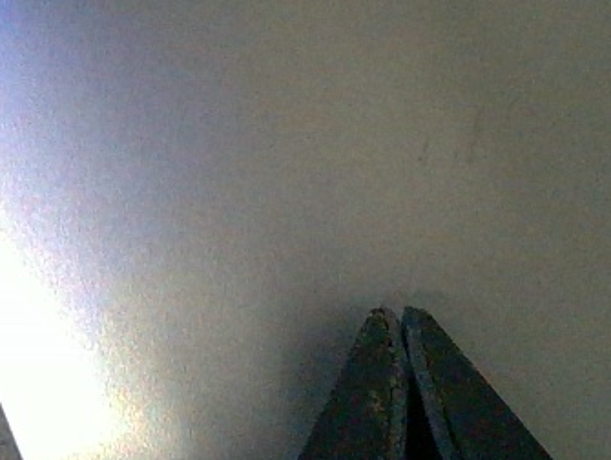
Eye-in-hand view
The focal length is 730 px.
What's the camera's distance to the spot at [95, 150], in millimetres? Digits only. 97
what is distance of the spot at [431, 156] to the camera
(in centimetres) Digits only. 10.7
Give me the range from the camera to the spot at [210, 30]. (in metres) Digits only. 0.100
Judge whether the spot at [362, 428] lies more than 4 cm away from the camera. Yes.
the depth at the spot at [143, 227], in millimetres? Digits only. 98
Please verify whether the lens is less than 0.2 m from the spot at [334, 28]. Yes.
